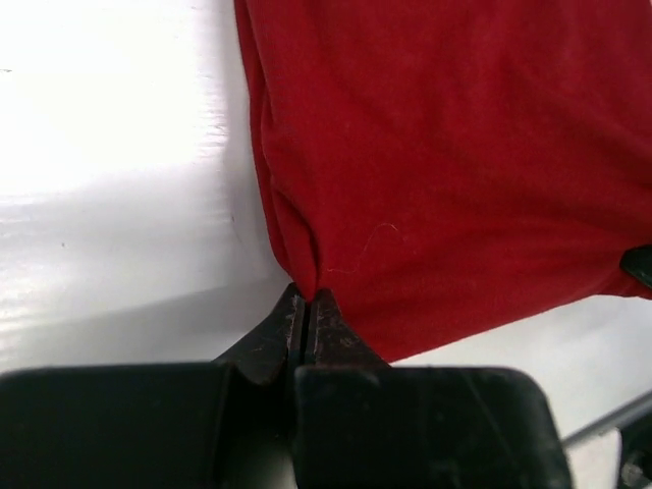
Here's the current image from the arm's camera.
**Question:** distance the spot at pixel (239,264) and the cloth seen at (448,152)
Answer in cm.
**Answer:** 10.7 cm.

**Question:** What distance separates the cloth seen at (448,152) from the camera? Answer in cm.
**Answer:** 18.3 cm.

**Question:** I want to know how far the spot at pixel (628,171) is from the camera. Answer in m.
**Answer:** 0.203 m.

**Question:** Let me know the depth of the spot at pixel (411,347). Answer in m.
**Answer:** 0.184 m.

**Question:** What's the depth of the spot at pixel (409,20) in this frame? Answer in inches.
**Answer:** 6.7 in.

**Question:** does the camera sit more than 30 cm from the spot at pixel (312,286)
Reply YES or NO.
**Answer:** NO.

